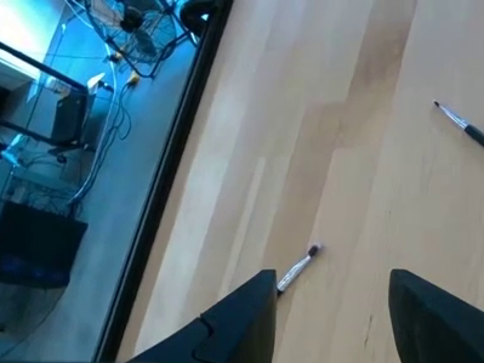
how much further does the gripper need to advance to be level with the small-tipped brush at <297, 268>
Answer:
roughly 20.1cm
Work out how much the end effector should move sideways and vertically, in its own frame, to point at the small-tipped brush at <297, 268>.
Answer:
left 0.4cm / down 9.4cm
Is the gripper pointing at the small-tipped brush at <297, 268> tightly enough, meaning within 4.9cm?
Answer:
no
